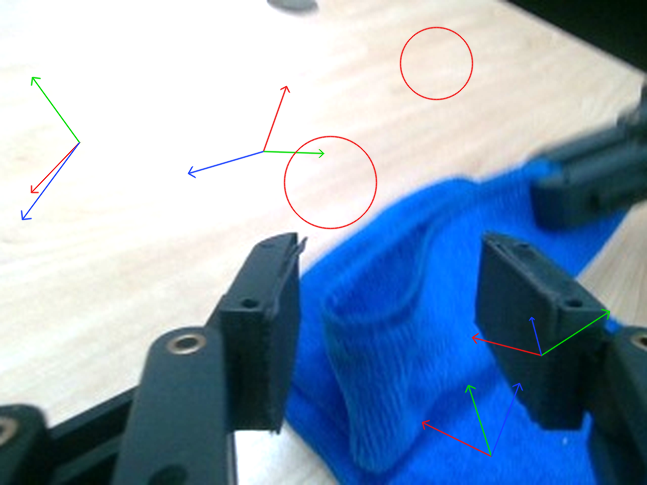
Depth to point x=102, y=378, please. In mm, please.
About 169 mm
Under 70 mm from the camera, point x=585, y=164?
No
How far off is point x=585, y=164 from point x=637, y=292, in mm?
About 131 mm
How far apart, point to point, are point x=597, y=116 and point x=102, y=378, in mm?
About 403 mm
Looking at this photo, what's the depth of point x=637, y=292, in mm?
About 237 mm
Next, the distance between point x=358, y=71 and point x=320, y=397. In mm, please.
About 266 mm
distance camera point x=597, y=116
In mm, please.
About 361 mm
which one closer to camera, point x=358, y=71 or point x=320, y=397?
Point x=320, y=397
